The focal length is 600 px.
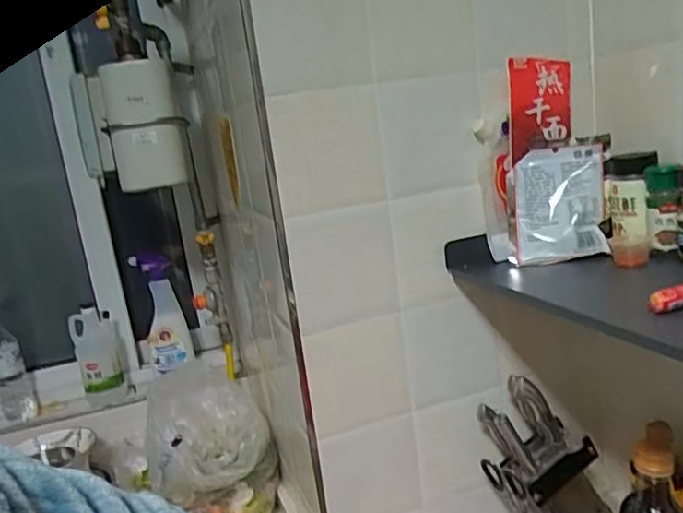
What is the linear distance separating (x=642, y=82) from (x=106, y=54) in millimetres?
879

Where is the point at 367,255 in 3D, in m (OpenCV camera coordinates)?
(0.035, -0.002, 0.811)

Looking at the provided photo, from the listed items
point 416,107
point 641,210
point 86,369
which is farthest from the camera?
point 86,369

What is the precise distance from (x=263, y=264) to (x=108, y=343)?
404mm

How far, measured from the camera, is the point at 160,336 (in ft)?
4.254

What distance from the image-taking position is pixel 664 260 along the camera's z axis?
2.356ft

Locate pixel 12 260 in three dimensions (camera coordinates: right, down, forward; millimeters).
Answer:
(-781, 10, 1428)

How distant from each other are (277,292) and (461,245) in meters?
0.549

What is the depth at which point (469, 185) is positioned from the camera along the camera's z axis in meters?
0.821

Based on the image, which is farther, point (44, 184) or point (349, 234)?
point (44, 184)

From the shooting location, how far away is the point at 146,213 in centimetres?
123.5

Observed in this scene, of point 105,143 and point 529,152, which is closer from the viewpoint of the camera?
point 529,152

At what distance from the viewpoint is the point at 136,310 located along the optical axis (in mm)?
1349

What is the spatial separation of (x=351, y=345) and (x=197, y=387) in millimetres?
452

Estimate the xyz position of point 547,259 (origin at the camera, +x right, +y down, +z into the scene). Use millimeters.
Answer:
(269, 4, 784)

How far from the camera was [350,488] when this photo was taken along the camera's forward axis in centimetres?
84.3

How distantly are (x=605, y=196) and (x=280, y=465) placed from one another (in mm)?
702

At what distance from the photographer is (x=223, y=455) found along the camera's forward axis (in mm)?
959

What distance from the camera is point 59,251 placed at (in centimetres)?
135.4

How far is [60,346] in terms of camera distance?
1454 millimetres

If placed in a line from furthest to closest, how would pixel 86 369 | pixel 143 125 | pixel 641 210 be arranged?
pixel 86 369
pixel 143 125
pixel 641 210

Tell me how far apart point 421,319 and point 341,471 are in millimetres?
238

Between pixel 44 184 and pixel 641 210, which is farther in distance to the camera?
pixel 44 184
